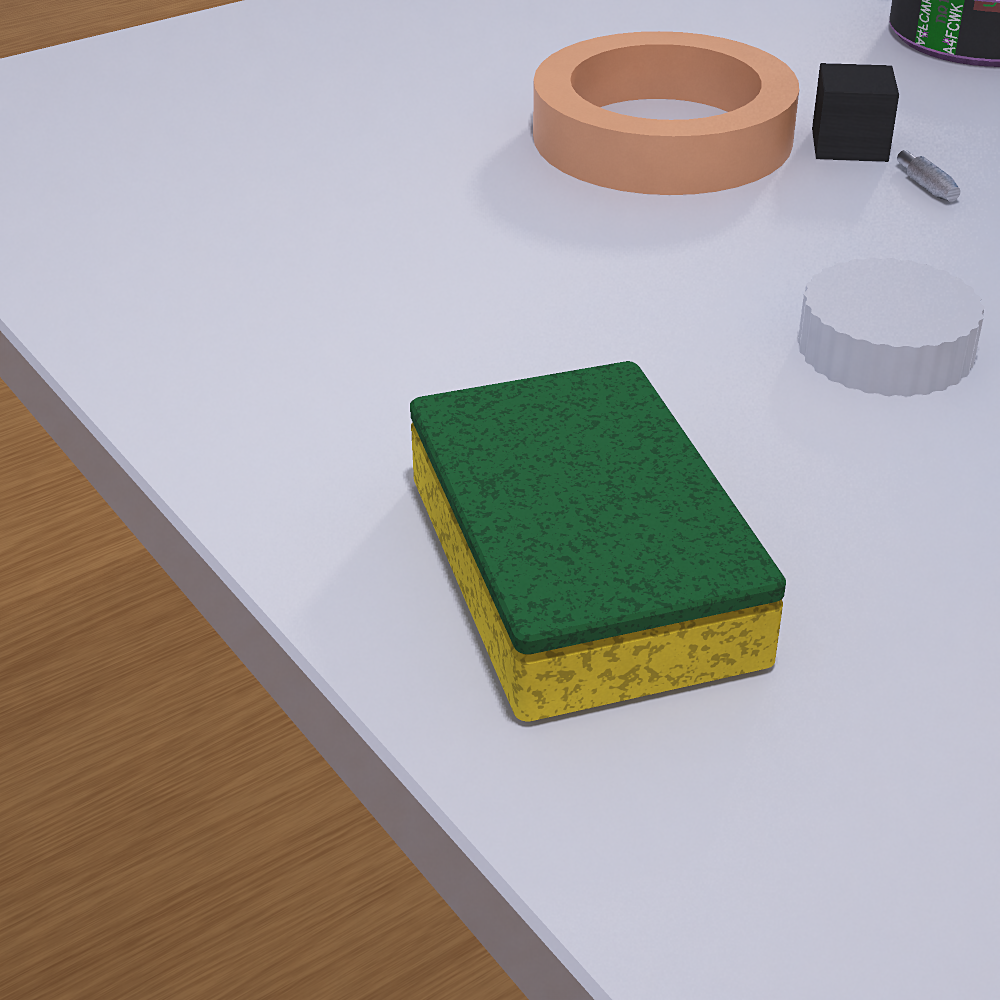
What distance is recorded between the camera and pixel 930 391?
0.481 m

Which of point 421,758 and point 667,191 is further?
point 667,191

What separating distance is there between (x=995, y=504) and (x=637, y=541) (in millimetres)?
121

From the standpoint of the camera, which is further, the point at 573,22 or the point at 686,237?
the point at 573,22

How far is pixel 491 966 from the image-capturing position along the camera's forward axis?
3.940 feet

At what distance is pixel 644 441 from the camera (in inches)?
16.26

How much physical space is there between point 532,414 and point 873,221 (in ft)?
0.698

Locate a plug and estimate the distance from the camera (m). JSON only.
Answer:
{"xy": [929, 176], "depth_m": 0.585}

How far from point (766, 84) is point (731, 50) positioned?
3.7 cm

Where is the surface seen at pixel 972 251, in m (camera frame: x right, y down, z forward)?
(0.169, -0.089, 0.554)

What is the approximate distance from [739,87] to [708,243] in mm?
114

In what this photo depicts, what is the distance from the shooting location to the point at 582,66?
0.635 metres

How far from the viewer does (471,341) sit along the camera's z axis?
0.508m

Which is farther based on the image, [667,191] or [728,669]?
[667,191]

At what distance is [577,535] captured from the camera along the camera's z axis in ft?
1.252

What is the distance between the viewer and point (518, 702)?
0.366m

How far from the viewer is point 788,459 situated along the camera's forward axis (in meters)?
0.455

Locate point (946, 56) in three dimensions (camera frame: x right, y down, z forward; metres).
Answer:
(0.199, -0.197, 0.689)
